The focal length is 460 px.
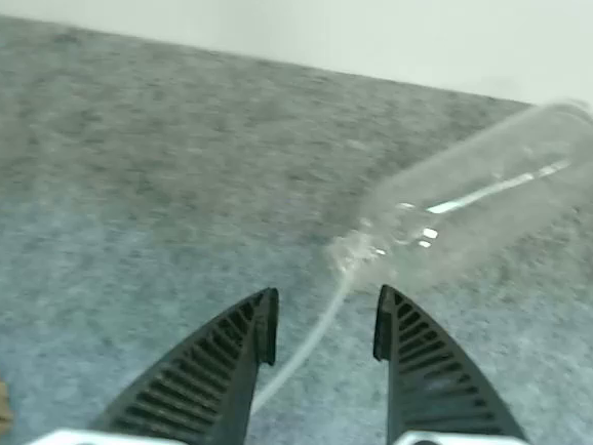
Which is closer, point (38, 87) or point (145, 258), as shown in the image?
point (145, 258)

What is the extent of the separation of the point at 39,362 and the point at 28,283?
0.108ft

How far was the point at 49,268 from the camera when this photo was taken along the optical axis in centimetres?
18.7

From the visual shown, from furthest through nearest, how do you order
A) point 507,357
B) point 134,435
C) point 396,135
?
point 396,135 > point 507,357 > point 134,435

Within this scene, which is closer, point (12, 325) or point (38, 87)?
point (12, 325)

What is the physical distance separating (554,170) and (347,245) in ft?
0.319

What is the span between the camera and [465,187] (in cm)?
19.5

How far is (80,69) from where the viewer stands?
24.3 centimetres

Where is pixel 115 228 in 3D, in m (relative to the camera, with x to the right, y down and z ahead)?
(-0.075, 0.002, 0.194)

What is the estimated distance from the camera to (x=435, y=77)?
0.723 ft

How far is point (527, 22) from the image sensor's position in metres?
0.186

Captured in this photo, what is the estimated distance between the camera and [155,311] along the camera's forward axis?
17.5 cm

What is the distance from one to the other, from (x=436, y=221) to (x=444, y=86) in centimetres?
7.7

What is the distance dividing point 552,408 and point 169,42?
0.790 ft

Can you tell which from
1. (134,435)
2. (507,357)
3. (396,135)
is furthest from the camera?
(396,135)

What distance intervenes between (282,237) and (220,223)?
1.07 inches

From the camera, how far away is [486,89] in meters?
0.218

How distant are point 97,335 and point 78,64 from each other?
0.150m

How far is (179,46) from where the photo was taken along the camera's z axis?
0.814ft

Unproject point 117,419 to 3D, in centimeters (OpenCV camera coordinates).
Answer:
(-3.1, 3.4, 8.1)

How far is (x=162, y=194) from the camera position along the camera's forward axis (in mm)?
201

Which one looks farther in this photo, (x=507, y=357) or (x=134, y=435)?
(x=507, y=357)

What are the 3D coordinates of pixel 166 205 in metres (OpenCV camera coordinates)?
(-0.055, -0.007, 0.198)
